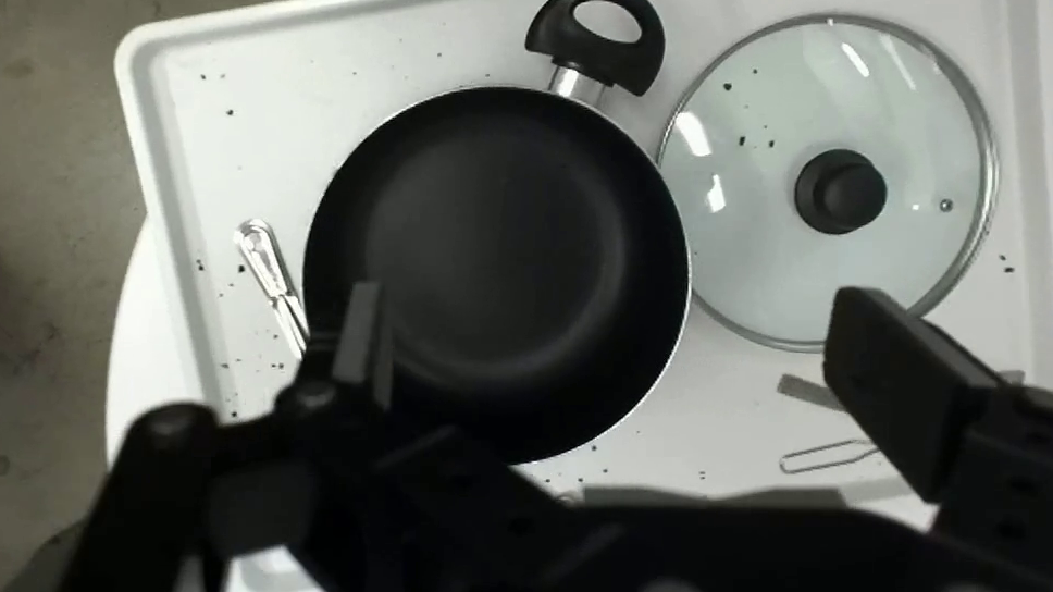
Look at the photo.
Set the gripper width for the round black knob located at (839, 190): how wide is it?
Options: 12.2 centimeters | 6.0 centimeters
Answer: 6.0 centimeters
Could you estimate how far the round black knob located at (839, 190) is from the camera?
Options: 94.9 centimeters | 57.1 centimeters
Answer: 57.1 centimeters
